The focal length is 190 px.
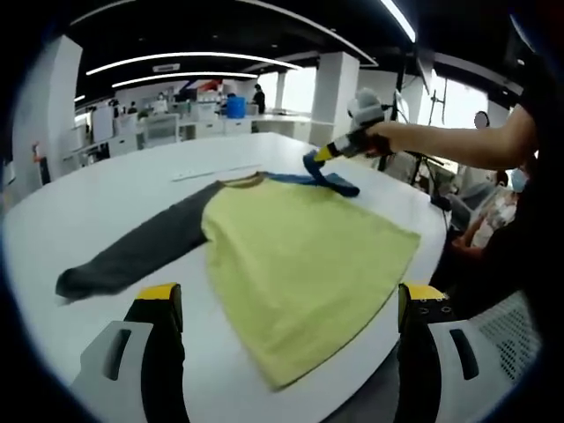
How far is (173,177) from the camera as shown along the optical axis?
0.462 meters

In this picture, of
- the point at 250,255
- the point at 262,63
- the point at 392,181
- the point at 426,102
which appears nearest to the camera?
the point at 250,255

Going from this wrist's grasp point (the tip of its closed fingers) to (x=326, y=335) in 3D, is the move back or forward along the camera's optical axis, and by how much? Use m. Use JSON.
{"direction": "forward", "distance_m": 0.036}

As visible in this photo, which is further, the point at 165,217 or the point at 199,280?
the point at 165,217

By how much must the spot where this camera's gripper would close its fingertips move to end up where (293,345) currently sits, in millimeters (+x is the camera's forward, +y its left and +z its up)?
(25, -7, -84)

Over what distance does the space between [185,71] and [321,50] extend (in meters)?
4.280

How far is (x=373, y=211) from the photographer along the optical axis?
0.407 m

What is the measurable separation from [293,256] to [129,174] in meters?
0.620

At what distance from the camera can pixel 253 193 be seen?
41.1 centimetres

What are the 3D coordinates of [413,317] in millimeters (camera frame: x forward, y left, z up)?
(62, -58, -51)

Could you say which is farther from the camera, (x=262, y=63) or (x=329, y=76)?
(x=262, y=63)

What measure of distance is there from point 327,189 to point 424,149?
0.253 metres

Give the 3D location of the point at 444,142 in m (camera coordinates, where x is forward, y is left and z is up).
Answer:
(0.232, -0.274, 0.117)

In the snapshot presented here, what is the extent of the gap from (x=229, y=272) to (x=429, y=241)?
0.392 metres

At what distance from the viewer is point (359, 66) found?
3368 millimetres

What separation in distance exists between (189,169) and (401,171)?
7.476 feet

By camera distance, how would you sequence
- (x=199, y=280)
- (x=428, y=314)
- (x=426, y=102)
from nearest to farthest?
1. (x=428, y=314)
2. (x=199, y=280)
3. (x=426, y=102)

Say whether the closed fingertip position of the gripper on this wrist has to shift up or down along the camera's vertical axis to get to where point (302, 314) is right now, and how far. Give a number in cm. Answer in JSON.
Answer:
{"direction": "down", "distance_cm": 6.6}

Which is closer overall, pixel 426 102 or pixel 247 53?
pixel 426 102

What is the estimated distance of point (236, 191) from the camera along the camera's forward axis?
0.407 metres

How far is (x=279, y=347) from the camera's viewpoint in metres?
0.145

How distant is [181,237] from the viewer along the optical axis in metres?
0.263

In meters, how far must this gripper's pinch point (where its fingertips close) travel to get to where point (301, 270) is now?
0.120

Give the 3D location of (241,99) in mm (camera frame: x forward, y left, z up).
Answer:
(2276, 680, 1549)

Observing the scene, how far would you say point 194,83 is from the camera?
4.512 meters

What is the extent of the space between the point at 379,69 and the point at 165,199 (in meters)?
5.252

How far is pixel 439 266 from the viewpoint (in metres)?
0.254
